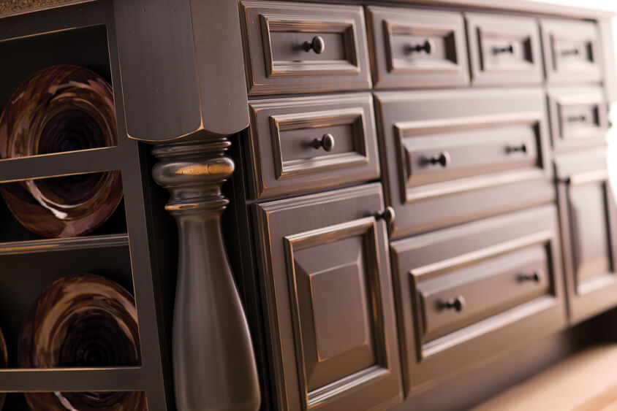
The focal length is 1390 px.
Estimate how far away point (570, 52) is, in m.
3.31
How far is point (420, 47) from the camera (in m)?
2.80
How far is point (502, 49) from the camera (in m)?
3.04
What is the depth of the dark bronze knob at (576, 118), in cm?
329.5
